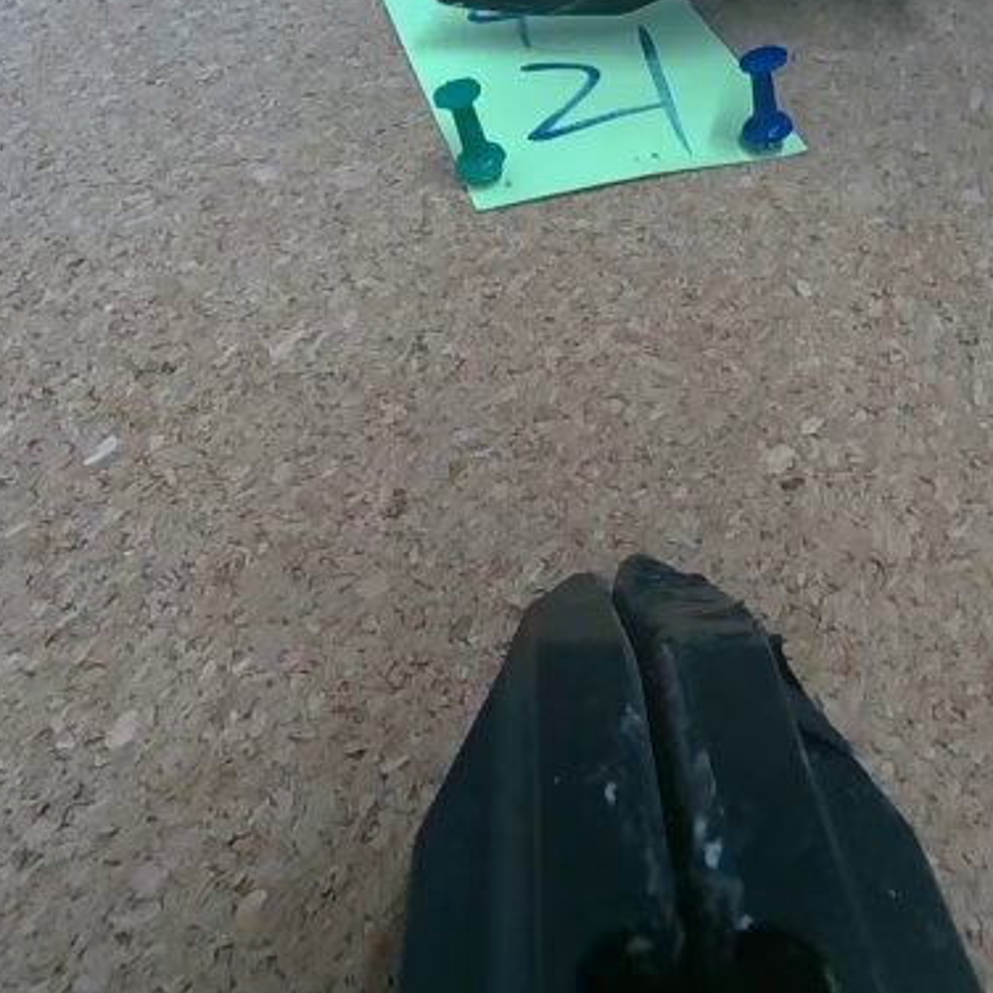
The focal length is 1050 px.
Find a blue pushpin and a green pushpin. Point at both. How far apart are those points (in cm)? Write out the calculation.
Blue pushpin: at (764, 128), depth: about 15.3 cm
Green pushpin: at (484, 159), depth: about 14.9 cm
Gap across the image: about 4.2 cm
Depth gap = 15.3 - 14.9 = 0.4 cm
Total distance = sqrt(gap across the image^2 + depth gap^2) = sqrt(4.2^2 + 0.4^2) = 4.2 cm
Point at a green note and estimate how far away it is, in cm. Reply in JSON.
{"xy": [590, 99], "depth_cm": 16.4}
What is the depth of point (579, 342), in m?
0.132
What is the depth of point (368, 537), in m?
0.113
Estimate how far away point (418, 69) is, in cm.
16.8
